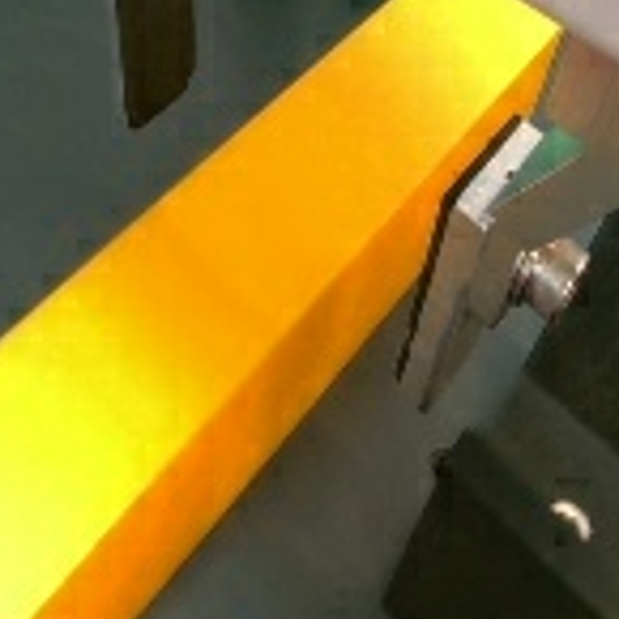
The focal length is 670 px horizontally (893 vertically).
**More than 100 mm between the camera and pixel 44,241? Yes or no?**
Yes

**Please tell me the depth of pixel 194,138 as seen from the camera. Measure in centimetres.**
It's 20.5 cm away.

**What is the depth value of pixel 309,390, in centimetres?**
The camera is 15.7 cm from pixel 309,390.

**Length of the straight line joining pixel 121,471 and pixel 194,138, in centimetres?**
I get 11.2 cm.

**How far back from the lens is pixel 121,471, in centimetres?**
That's 11.0 cm.

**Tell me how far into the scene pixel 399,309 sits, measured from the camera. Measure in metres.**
About 0.183 m from the camera.

